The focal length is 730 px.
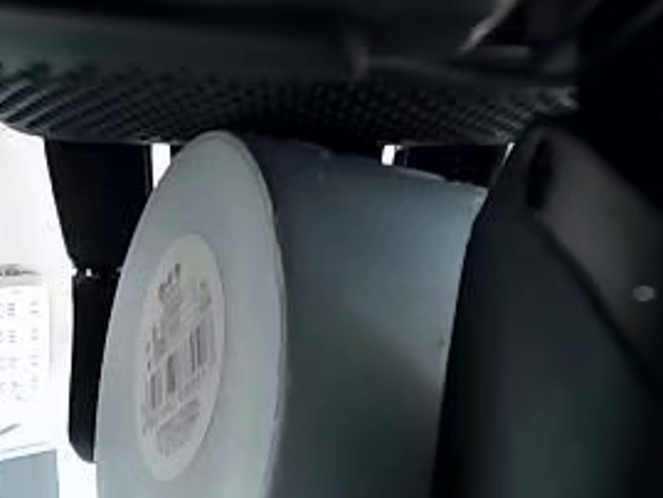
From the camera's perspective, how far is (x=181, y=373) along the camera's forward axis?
7.9cm

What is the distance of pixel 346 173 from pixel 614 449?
0.042 metres

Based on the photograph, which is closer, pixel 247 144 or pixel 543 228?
pixel 543 228

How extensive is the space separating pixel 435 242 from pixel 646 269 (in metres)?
0.032

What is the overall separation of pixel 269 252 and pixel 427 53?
2.2 centimetres

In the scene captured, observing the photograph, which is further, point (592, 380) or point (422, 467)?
point (422, 467)

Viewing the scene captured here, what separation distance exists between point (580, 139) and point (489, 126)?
0.117 ft

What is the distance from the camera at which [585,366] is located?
4.7 cm

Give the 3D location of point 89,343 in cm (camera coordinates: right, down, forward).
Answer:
(-4.3, 1.7, 12.9)

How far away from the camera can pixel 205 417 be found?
2.83 inches

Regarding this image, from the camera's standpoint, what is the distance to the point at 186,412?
0.076m

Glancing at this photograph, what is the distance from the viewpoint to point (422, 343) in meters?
0.069

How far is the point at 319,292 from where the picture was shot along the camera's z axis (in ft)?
0.216

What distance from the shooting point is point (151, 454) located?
0.270 feet

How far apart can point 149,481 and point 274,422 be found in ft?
0.095

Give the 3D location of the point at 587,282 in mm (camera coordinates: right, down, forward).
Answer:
(16, 2, 47)

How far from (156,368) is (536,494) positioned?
4.9 centimetres

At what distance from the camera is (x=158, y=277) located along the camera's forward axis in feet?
0.287

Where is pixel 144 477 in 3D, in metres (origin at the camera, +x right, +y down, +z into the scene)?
(-0.022, 0.027, 0.083)

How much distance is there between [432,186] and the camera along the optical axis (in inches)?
3.27
